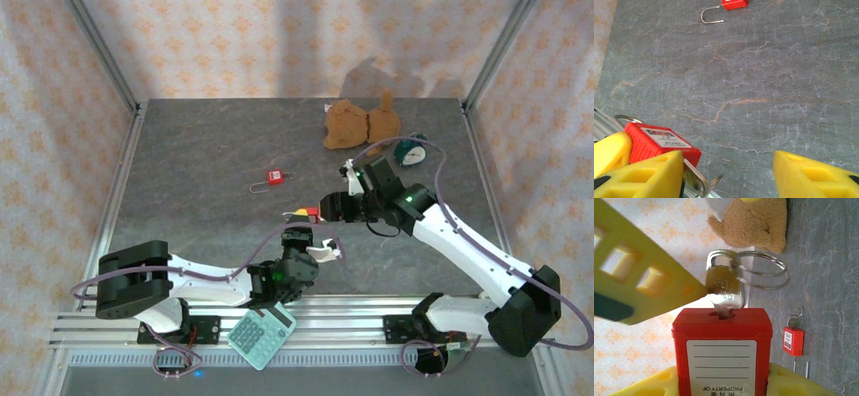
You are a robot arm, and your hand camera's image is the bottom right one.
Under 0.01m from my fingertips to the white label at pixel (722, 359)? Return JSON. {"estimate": false}
